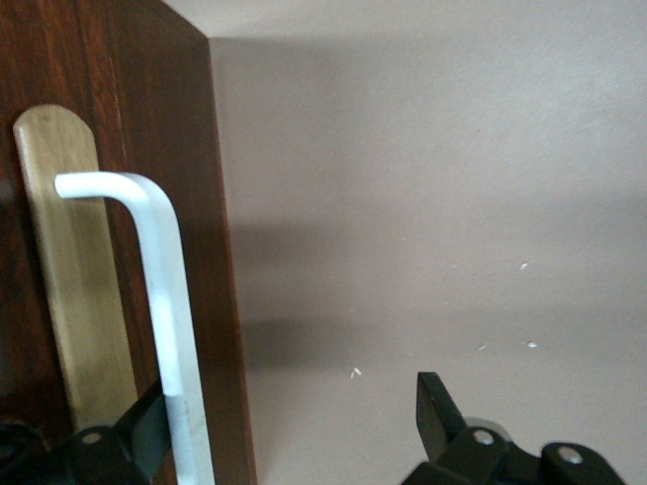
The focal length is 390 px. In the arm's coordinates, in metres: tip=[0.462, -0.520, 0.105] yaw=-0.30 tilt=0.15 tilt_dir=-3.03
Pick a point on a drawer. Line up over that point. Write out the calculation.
Drawer: at (71, 303)
Where the gripper would land: (335, 310)
Offset right in the image ≈ -0.069 m
Offset up in the image ≈ 0.050 m
Image right, in the arm's axes = (cos(yaw), sin(yaw)) = (cos(-0.30), sin(-0.30)) = (0.955, -0.296)
Image up, in the arm's axes = (-sin(yaw), cos(yaw)) = (0.296, 0.955)
Move = offset right × image right + offset up × image up = -0.069 × (0.955, -0.296) + 0.050 × (0.296, 0.955) = (-0.051, 0.068) m
New position = tip + move = (0.462, -0.520) + (-0.051, 0.068) = (0.411, -0.452) m
Length of the move = √((-0.051)² + 0.068²) = 0.085 m
Lined up before the move (within 0.02 m)? 0.085 ≥ 0.02, so no
